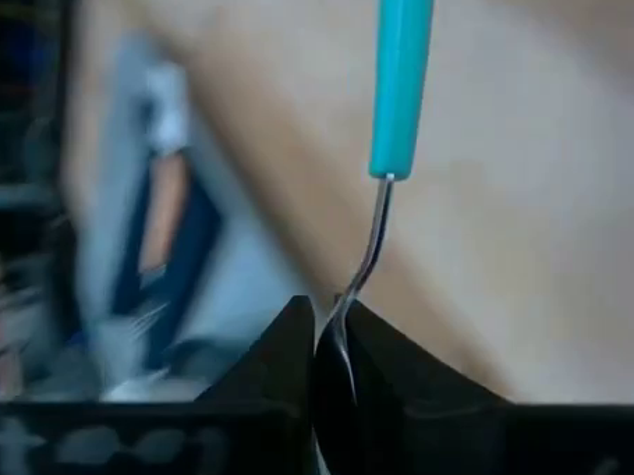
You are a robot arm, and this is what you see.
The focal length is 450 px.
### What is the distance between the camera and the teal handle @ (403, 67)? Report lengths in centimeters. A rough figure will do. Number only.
9

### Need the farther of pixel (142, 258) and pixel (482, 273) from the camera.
pixel (142, 258)

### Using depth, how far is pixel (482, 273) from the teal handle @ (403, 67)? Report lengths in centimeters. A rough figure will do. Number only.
9

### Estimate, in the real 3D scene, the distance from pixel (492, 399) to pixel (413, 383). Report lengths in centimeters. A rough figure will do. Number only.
1

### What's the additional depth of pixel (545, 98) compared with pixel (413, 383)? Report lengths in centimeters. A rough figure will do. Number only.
7

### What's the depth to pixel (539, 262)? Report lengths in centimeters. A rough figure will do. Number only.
14

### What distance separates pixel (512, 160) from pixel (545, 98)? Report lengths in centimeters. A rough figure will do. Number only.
2

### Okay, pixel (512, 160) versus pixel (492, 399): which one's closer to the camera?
pixel (492, 399)

